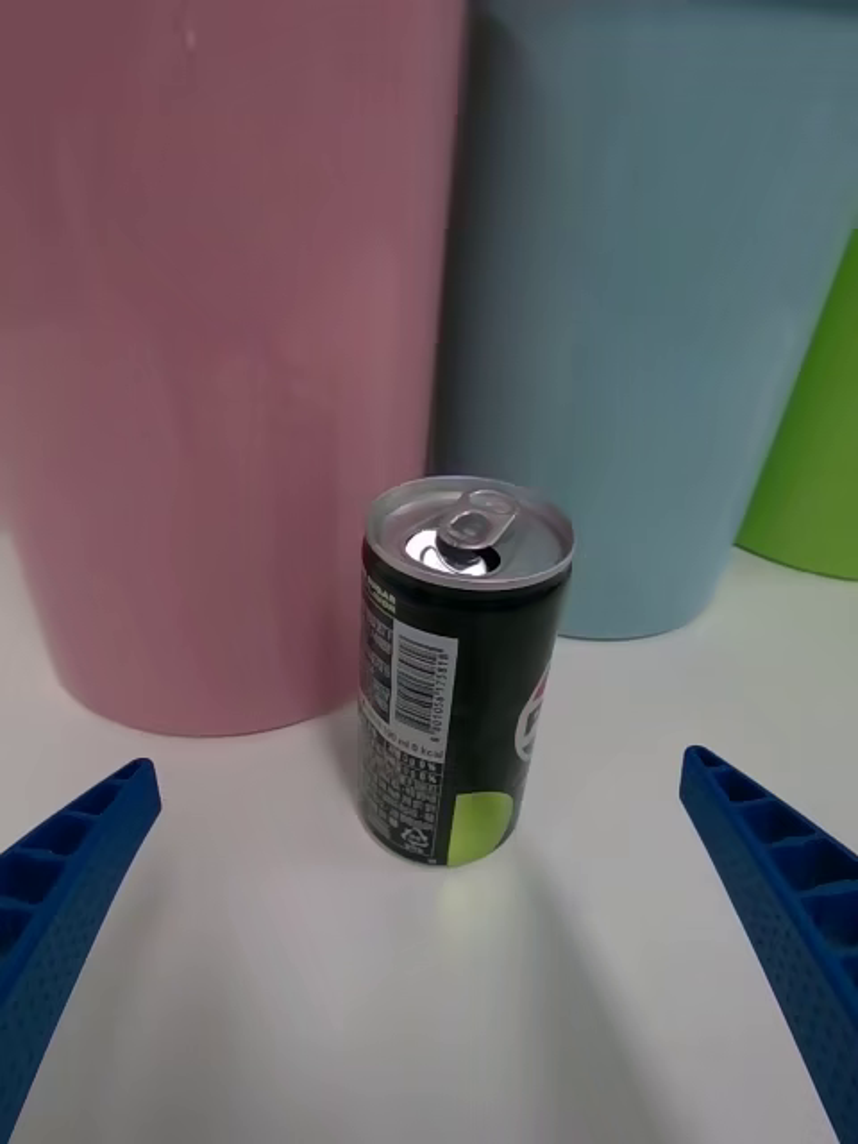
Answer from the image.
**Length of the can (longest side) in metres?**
About 0.113 m

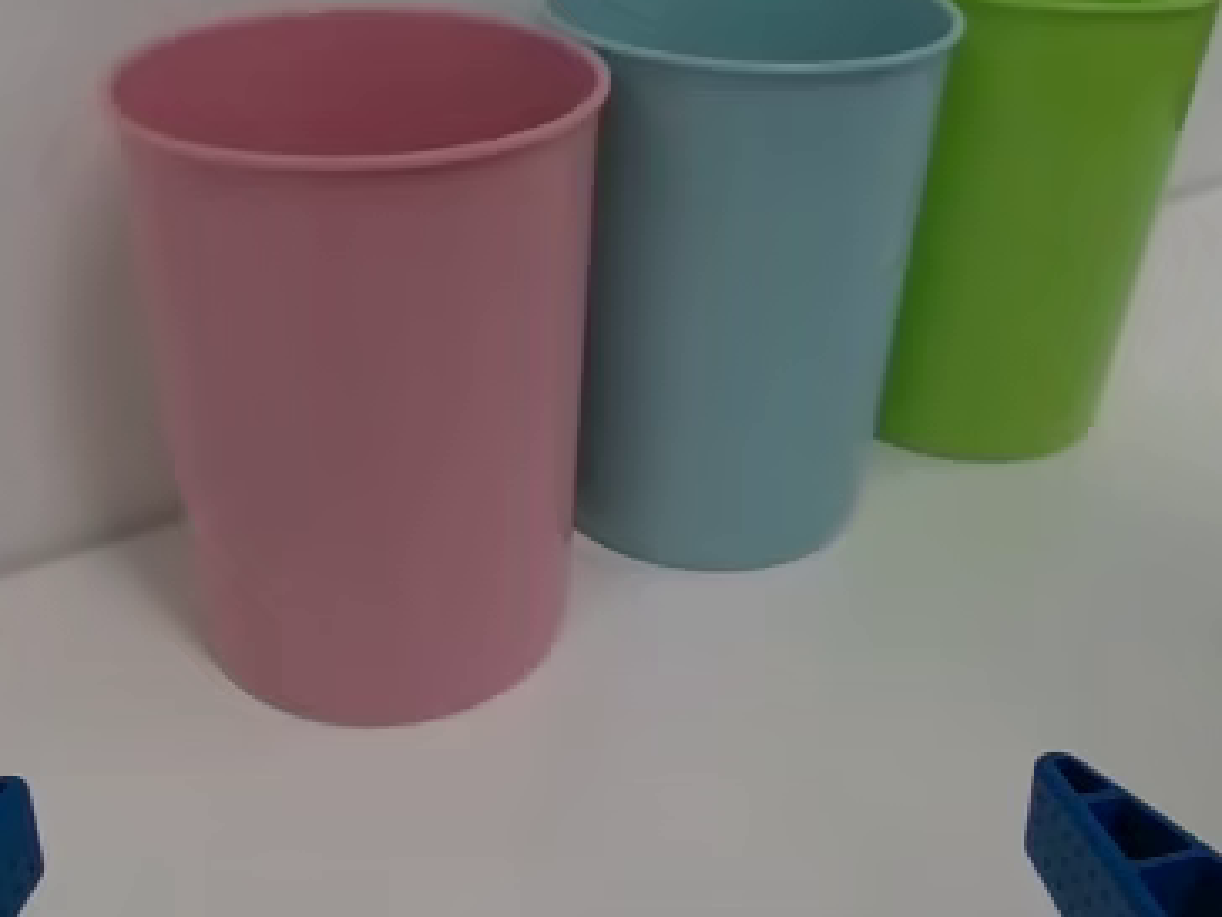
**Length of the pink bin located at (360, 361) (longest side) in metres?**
About 0.266 m

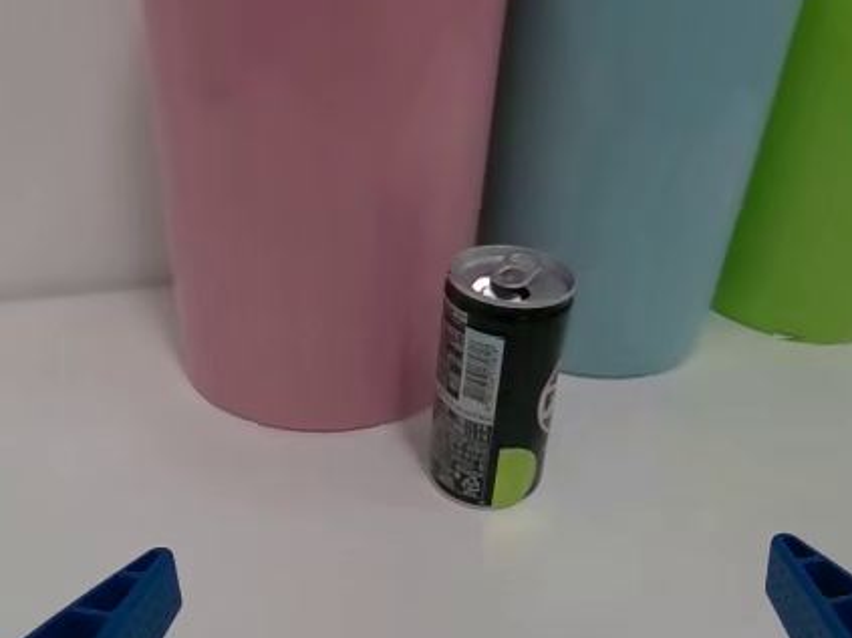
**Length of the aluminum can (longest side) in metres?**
About 0.113 m

